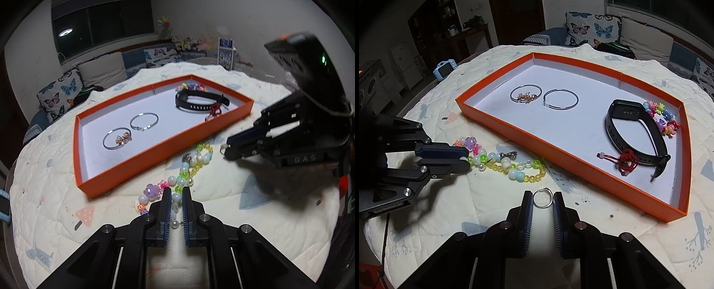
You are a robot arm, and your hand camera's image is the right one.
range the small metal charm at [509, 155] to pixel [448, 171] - 6.5 centimeters
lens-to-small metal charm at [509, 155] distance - 15.7 centimeters
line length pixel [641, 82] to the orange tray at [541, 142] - 20.0 centimeters
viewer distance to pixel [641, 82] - 18.8 centimeters
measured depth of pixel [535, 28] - 174.9 centimeters
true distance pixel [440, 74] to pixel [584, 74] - 43.2 centimeters
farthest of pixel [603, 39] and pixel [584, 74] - Pixel [603, 39]
